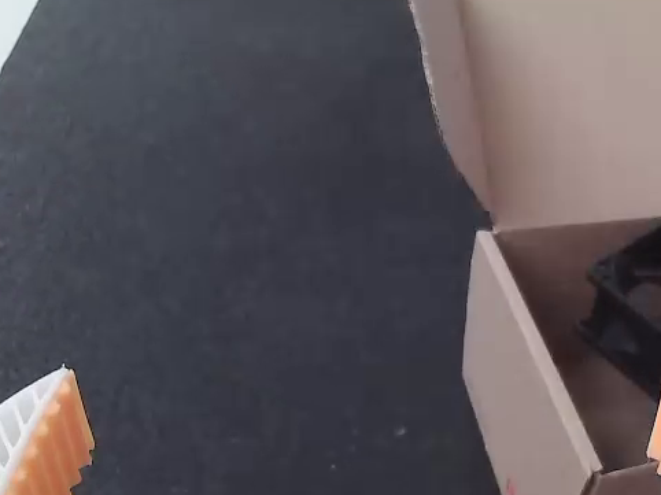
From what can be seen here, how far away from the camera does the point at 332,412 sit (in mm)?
344

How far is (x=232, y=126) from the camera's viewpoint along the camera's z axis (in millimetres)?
494

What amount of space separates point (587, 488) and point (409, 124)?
32.8cm

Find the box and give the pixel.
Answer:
[520, 391]

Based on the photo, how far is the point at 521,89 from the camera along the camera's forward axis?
300mm

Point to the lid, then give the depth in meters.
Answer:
(602, 88), 0.306 meters

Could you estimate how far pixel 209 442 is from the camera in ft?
1.092

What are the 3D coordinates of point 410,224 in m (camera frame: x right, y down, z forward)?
(0.045, -0.013, 0.429)

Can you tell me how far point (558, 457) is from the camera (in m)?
0.225

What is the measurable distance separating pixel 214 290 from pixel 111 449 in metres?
0.106

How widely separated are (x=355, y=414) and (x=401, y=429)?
0.022 m

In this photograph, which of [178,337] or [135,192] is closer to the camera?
[178,337]

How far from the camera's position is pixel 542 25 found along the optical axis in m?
0.310

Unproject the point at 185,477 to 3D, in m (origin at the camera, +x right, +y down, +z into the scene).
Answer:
(-0.066, 0.102, 0.320)

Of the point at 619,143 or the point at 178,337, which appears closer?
the point at 619,143

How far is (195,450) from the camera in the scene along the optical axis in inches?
12.98

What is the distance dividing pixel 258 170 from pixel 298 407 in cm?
17.1

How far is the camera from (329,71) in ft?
1.768

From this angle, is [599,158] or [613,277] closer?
[613,277]
